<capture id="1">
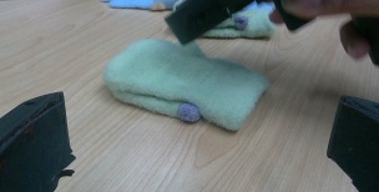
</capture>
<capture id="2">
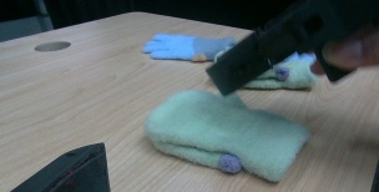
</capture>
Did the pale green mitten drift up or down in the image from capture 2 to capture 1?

up

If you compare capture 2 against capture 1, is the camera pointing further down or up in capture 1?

down

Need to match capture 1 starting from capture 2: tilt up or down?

down

